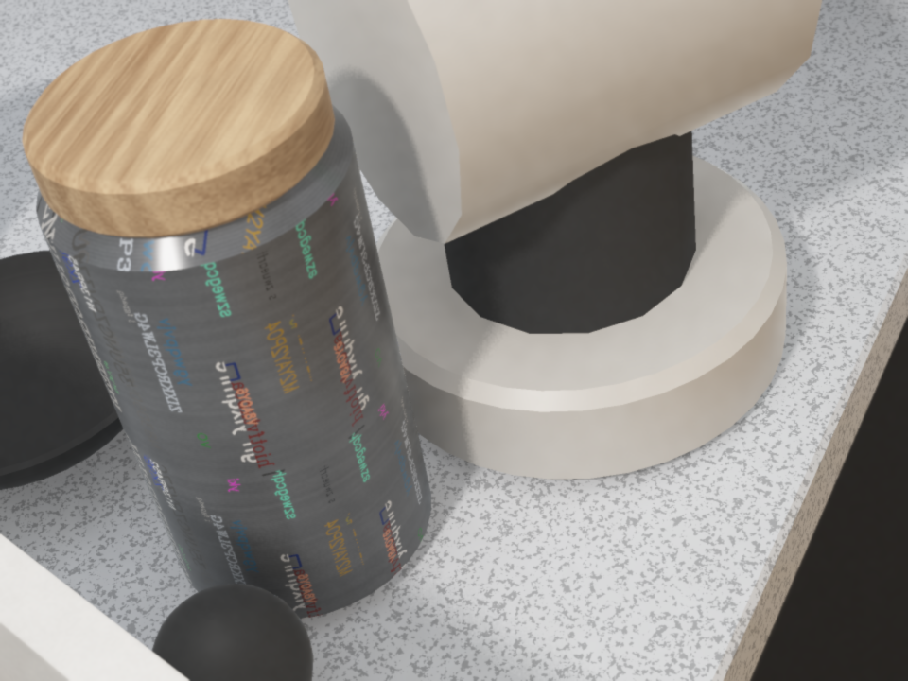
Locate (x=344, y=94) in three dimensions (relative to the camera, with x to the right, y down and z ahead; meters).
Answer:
(-0.029, -0.066, 0.387)

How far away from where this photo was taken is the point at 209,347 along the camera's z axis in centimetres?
31.8

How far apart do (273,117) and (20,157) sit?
0.312 m

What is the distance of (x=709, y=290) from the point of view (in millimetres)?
413

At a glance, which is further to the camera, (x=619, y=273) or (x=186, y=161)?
(x=619, y=273)

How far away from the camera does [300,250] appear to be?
0.313m

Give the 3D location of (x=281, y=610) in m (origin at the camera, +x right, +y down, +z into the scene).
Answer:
(-0.042, 0.066, 0.352)

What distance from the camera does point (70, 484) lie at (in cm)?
44.1

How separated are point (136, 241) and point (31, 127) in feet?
0.122

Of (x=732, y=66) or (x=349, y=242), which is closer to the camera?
(x=349, y=242)

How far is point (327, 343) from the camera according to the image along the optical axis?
1.087ft

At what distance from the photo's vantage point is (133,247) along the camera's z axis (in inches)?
12.01

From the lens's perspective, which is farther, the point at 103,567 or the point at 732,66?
the point at 103,567

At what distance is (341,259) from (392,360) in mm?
44

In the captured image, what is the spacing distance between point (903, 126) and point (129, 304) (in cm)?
31.5

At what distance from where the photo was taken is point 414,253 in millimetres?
444

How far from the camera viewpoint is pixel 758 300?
0.407 metres
